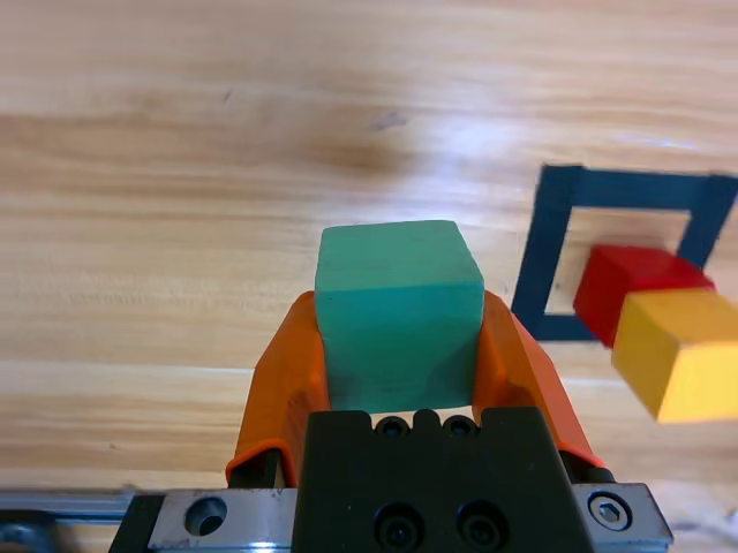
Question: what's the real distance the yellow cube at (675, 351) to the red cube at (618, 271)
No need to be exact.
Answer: 2 inches

